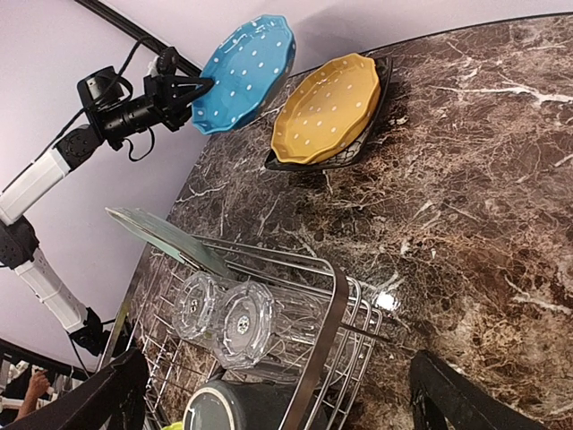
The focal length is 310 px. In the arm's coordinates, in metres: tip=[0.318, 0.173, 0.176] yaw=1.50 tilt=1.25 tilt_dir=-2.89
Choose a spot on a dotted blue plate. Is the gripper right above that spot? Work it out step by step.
Dotted blue plate: pixel (249, 67)
Where the gripper would land: (434, 384)
Gap right in the picture ≈ -0.080 m
Gap up in the picture ≈ 0.390 m
Picture right, in the arm's axes = (cos(yaw), sin(yaw)) = (cos(1.50), sin(1.50)) = (0.071, 0.997)
Picture up, in the arm's axes = (-sin(yaw), cos(yaw)) = (-0.997, 0.071)
Move = gap right · picture right + gap up · picture up = -0.080 · (0.071, 0.997) + 0.390 · (-0.997, 0.071) = (-0.395, -0.052) m
Target = tip + move = (0.318, 0.173) + (-0.395, -0.052) = (-0.077, 0.121) m
Length of the move = √((-0.395)² + (-0.052)²) = 0.398 m
Lined up (within 0.02 m)? 0.398 ≥ 0.02, so no
